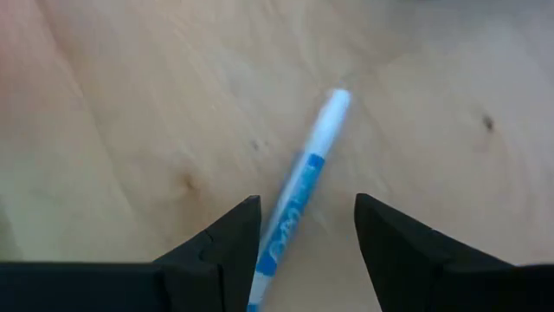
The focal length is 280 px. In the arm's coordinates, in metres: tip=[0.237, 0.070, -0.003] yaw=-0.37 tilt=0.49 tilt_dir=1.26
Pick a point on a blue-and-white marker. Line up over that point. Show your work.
Blue-and-white marker: pixel (298, 187)
Where the gripper would land: (304, 205)
Offset right in the image ≈ -0.003 m
Offset up in the image ≈ 0.007 m
Image right, in the arm's axes = (cos(yaw), sin(yaw)) = (cos(-0.37), sin(-0.37)) = (0.932, -0.362)
Image up, in the arm's axes = (-sin(yaw), cos(yaw)) = (0.362, 0.932)
Move = offset right · image right + offset up · image up = -0.003 · (0.932, -0.362) + 0.007 · (0.362, 0.932) = (0.000, 0.008) m
Goal = tip + move = (0.237, 0.070) + (0.000, 0.008) = (0.237, 0.078) m
Length of the move = √(0.000² + 0.008²) = 0.008 m
Lined up to begin with (within 0.02 m)? 0.008 < 0.02, so yes
